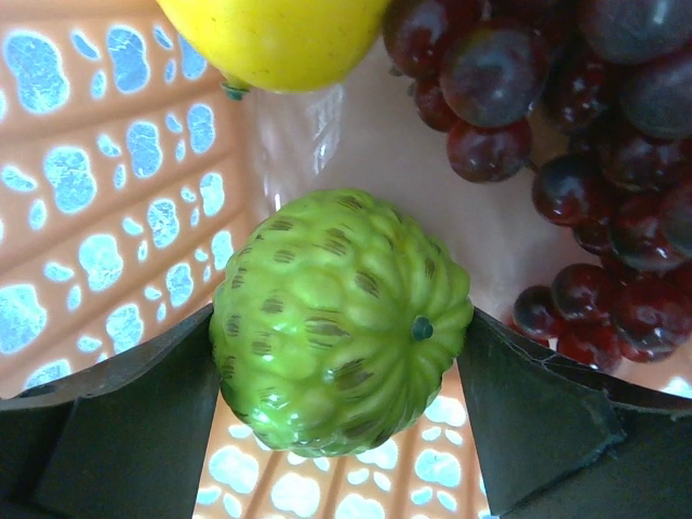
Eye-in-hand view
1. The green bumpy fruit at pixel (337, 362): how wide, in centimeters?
7.0 centimeters
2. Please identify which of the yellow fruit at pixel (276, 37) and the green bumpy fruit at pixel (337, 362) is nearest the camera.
the yellow fruit
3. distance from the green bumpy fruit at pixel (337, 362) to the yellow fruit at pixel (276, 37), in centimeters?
7.1 centimeters
